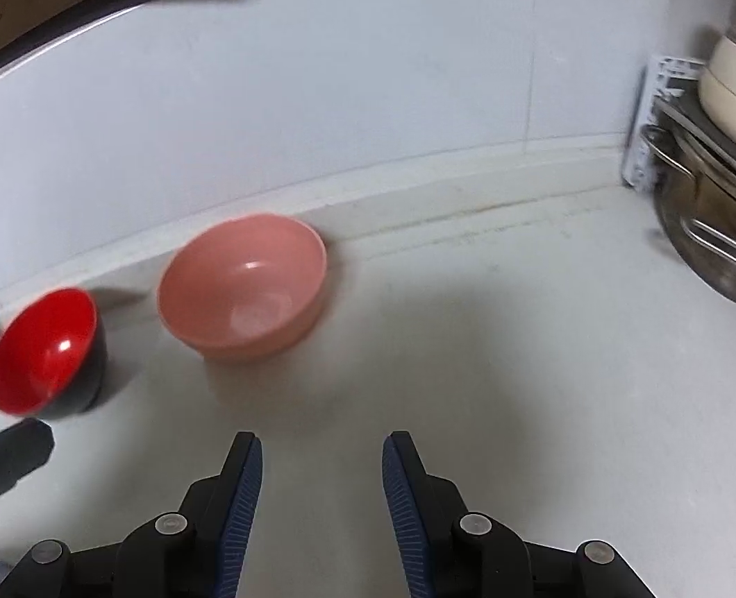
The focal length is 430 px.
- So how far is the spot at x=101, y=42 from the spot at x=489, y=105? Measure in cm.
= 31
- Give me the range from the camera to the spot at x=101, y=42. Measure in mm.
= 209
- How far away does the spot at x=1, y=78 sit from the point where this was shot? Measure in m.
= 0.19
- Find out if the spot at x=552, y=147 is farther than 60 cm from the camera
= no
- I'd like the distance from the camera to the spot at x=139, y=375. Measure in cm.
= 31
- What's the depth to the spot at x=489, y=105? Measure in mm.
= 332
